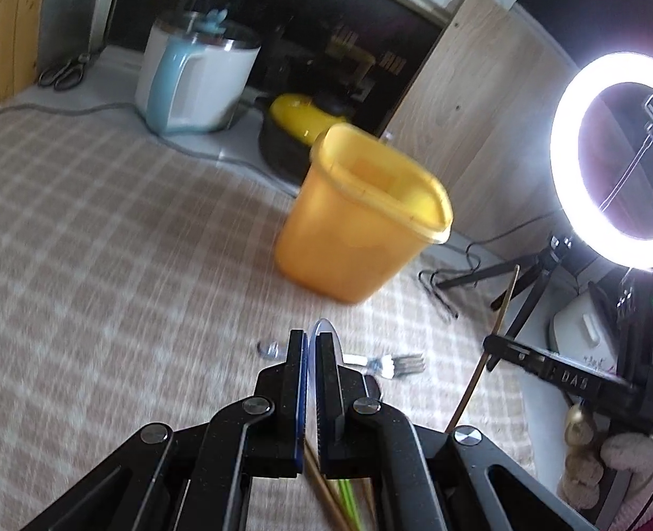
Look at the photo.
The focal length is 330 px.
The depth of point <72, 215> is 251 mm.
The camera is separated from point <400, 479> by 56 mm.
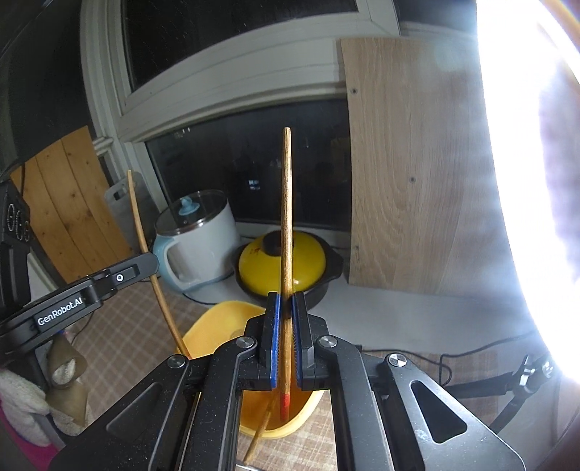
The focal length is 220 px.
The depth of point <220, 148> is 474 mm.
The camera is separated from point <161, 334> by 356 mm.
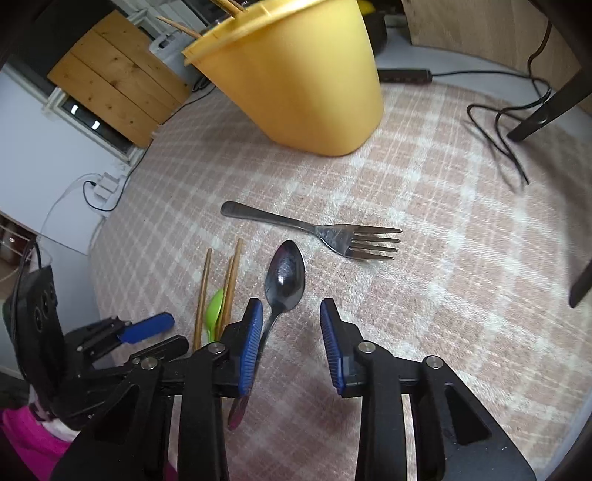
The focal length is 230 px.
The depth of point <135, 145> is 524 mm.
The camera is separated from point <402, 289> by 128 mm.
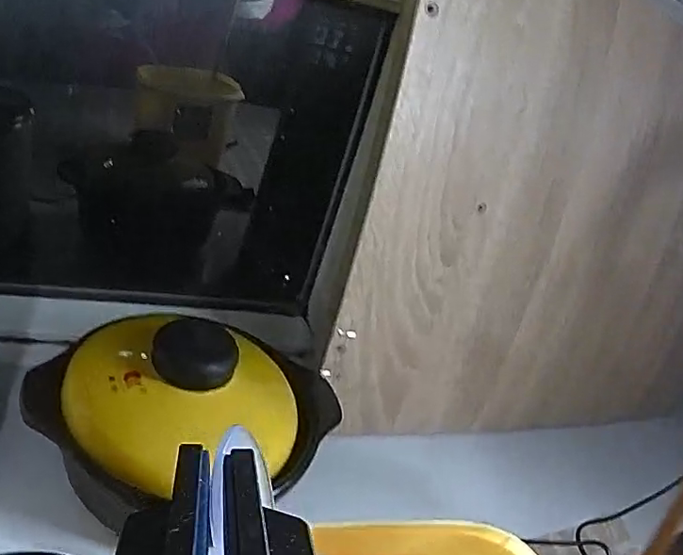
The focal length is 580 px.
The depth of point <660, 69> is 415 mm.
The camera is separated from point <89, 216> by 428 mm.
